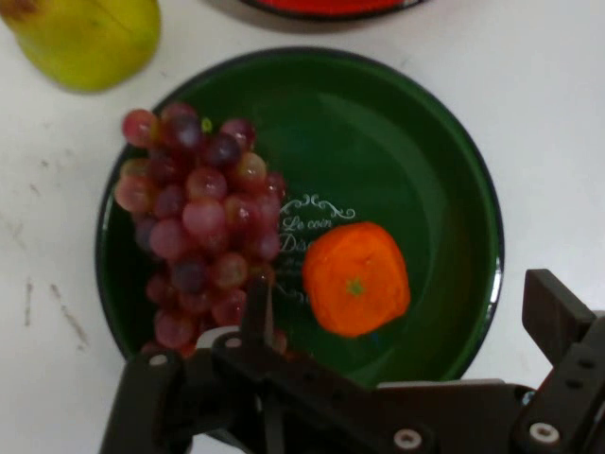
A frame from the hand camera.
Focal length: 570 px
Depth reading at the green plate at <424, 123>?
Around 12.5 inches
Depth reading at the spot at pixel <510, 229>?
Around 12.9 inches
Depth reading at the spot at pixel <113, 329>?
Around 12.4 inches
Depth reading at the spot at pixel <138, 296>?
Around 12.8 inches
